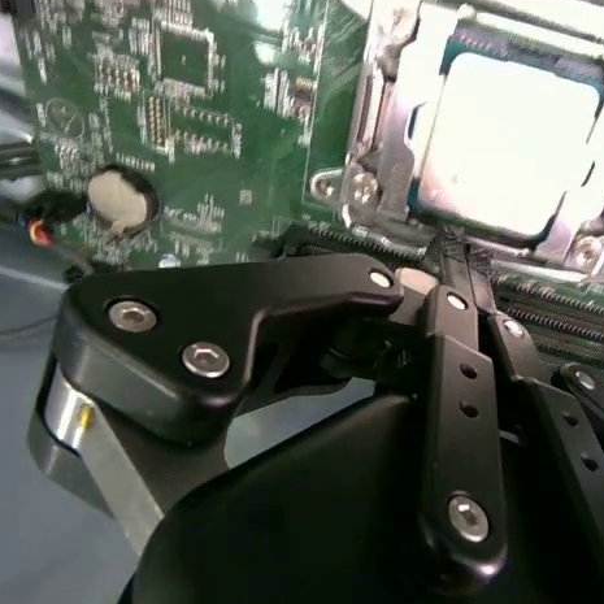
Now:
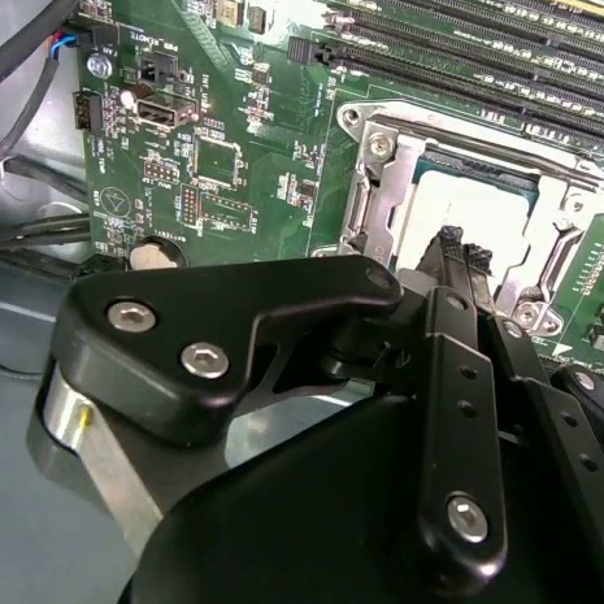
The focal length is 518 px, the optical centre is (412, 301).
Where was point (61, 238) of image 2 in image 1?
[12, 172]
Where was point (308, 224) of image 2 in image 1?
[305, 140]
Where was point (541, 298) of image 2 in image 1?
out of view
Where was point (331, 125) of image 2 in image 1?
out of view
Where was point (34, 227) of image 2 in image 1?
out of view
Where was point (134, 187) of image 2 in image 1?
[85, 98]
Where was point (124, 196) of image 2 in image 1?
[74, 111]
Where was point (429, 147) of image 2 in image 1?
[462, 23]
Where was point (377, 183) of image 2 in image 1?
[393, 77]
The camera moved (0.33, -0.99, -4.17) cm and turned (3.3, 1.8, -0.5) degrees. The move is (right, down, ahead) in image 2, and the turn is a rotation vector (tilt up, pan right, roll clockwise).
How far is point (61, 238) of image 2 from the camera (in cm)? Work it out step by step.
Match in image 1: (12, 172)
Lens distortion: too large to triangulate
Depth by eye ≈ 22.2 cm
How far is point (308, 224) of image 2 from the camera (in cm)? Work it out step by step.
Match in image 1: (305, 140)
Lens distortion: small
With the camera's turn undone = (305, 140) rotated by (-3.3, -1.8, 0.5) degrees = (291, 170)
Disparity in y = 170 - 224 = -54 px
Pixels from centre = 170 - 301 = -131 px
Depth = (focal length × move down - pixels from centre × move ahead) / disparity = (518 × (-0.99) - (-131) × (-4.17)) / (-54) = (-512.82 - 546.27) / (-54) = -1059.09 / (-54) = 19.6 cm
